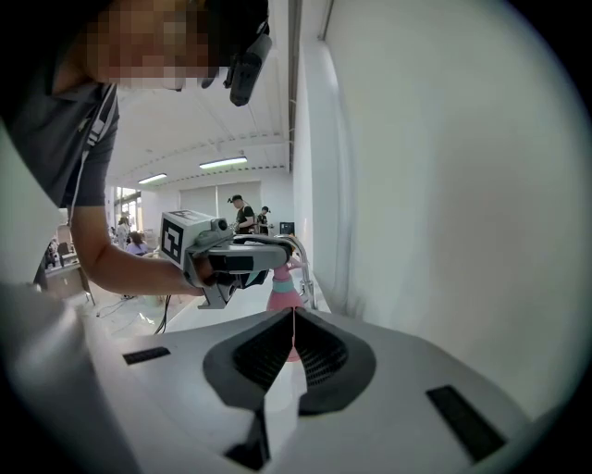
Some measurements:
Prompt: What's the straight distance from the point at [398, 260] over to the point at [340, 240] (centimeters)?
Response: About 32.6 centimeters

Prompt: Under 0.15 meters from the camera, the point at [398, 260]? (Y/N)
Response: N

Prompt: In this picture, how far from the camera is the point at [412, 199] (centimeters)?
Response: About 27.7 centimeters

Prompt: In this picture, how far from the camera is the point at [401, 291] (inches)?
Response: About 12.4 inches

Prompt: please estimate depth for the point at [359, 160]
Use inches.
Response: About 19.8 inches

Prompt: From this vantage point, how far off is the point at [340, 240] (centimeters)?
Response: About 65.1 centimeters

